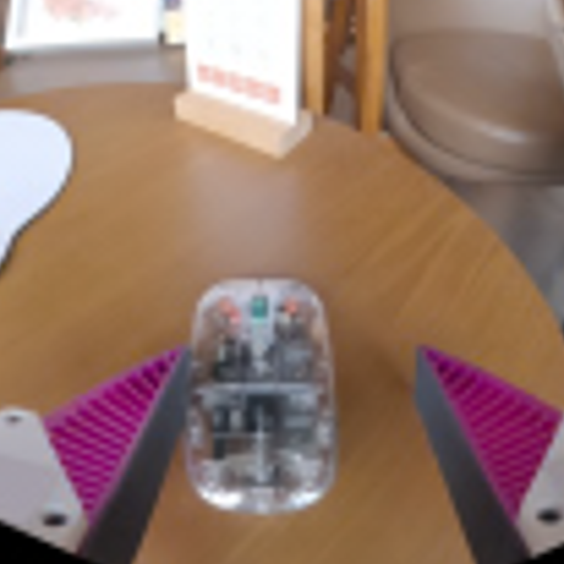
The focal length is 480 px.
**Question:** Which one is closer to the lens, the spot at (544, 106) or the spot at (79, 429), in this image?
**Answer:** The spot at (79, 429).

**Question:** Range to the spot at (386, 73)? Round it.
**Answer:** 0.75 m.

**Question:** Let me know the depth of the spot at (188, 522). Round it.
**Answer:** 0.17 m.

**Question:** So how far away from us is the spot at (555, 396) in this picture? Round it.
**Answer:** 0.21 m.

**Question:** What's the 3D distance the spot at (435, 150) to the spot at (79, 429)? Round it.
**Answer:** 0.64 m.

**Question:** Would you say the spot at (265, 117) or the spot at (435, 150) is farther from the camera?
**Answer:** The spot at (435, 150).

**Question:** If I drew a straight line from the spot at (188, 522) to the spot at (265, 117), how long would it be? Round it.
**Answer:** 0.27 m.

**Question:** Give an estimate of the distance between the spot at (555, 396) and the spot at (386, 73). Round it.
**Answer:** 0.68 m.

